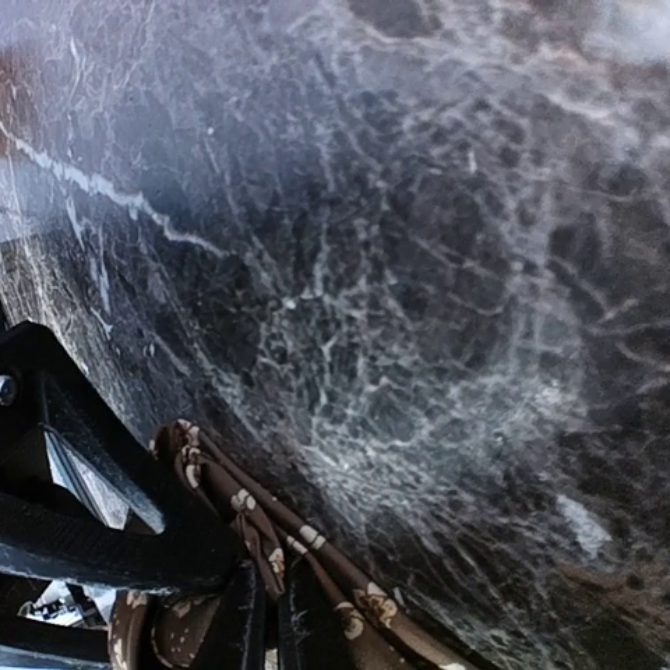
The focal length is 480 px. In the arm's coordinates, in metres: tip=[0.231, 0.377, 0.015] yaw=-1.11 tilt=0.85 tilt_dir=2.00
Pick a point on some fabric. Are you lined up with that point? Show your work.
Fabric: at (384, 638)
Spot straight below the gripper: (295, 562)
Offset right in the image ≈ 0.029 m
Offset up in the image ≈ 0.008 m (measured parallel to the ground, though from here the point appears below the landing spot)
Image right, in the arm's axes = (cos(yaw), sin(yaw)) = (cos(-1.11), sin(-1.11)) = (0.445, -0.896)
Image up, in the arm's axes = (-sin(yaw), cos(yaw)) = (0.896, 0.445)
Move = offset right × image right + offset up × image up = 0.029 × (0.445, -0.896) + 0.008 × (0.896, 0.445) = (0.020, -0.022) m
New position = tip + move = (0.231, 0.377) + (0.020, -0.022) = (0.251, 0.355) m
Distance to move = √(0.020² + (-0.022)²) = 0.030 m
Lined up (within 0.02 m)? 0.030 ≥ 0.02, so no
